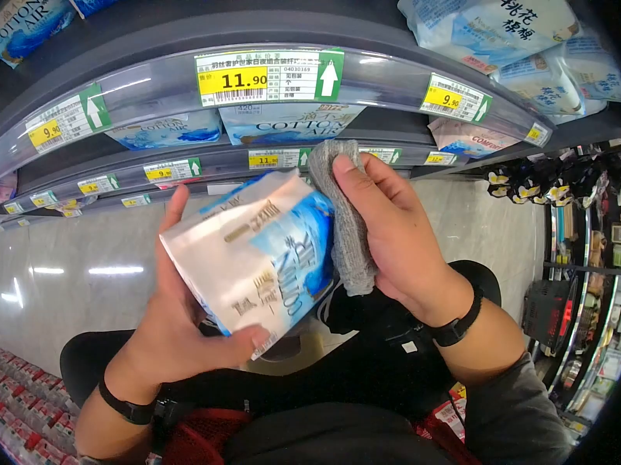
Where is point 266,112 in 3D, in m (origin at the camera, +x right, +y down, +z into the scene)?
(-0.041, -0.118, 0.211)

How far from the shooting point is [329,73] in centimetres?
13.0

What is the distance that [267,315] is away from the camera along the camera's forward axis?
182 millimetres

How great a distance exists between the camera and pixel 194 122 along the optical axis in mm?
232

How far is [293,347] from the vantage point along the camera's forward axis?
0.68 meters

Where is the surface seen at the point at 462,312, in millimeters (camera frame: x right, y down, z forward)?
(147, 77, 185)

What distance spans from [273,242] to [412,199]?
12.0cm

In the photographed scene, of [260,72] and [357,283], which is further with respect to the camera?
[357,283]

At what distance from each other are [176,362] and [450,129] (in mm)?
487

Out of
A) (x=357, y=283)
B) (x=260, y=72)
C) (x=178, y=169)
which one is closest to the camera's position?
(x=260, y=72)

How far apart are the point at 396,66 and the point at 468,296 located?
0.674 ft

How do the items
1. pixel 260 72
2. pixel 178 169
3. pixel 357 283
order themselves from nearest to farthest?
pixel 260 72 < pixel 357 283 < pixel 178 169

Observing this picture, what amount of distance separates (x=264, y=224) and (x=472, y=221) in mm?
1109

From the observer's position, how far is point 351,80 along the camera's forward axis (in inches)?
5.41

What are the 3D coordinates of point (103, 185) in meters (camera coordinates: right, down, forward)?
(-0.345, -0.076, 0.281)

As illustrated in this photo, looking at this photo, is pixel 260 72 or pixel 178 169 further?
pixel 178 169

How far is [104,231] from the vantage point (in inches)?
23.52

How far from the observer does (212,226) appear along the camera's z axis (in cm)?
15.5

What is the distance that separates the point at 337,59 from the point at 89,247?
0.92 m

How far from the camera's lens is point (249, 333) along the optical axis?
0.540 ft

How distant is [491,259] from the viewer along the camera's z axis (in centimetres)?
99.1

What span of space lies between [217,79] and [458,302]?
10.11 inches
